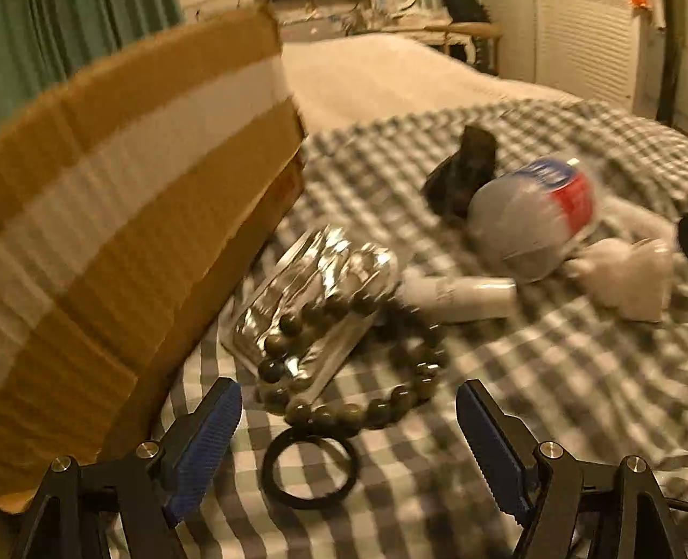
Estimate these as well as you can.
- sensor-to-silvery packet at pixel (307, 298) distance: 0.164 m.
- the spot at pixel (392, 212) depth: 0.225 m.
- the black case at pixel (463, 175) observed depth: 0.198 m.
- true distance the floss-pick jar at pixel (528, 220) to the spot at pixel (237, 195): 0.151 m.
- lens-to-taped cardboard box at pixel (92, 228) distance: 0.089 m.
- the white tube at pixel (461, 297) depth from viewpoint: 0.153 m.
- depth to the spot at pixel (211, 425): 0.087 m.
